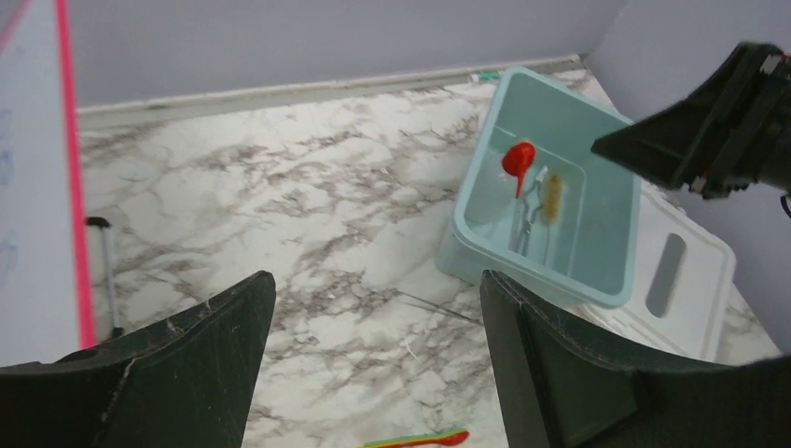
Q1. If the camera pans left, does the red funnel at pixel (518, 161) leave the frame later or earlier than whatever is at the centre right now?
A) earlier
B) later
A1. A

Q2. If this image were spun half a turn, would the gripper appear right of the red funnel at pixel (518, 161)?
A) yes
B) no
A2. A

